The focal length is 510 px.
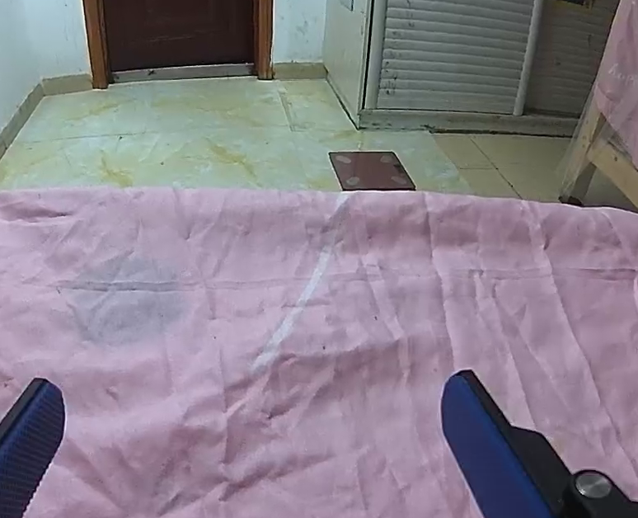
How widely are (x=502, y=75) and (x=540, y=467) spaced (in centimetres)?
220.7

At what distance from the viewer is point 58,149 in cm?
176.5

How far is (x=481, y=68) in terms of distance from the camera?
6.405 feet

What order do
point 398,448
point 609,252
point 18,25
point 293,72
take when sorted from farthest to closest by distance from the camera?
point 293,72 → point 18,25 → point 609,252 → point 398,448

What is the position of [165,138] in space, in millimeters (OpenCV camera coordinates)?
(-593, -473, 1871)

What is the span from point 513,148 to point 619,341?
2.031m

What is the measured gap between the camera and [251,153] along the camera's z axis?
5.970 ft

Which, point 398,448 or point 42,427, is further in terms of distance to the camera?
point 398,448

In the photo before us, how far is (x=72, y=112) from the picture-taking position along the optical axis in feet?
6.632

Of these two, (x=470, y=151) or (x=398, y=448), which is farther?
(x=470, y=151)

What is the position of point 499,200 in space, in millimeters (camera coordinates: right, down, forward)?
(101, -32, 270)

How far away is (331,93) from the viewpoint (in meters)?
2.307

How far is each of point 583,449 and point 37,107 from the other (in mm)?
2500

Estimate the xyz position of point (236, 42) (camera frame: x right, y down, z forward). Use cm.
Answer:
(-38.9, -107.3, 232.4)

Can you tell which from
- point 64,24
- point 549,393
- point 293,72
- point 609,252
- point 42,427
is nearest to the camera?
point 42,427

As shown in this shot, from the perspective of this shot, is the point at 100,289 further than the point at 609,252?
No

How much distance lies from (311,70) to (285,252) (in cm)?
239.8

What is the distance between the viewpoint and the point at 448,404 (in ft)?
0.377

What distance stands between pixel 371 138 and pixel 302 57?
0.747 m

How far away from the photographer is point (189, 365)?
7.14 inches

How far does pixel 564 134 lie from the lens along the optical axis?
2.226m

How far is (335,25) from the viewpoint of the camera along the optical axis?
6.940 ft

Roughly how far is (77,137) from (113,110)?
27.1cm
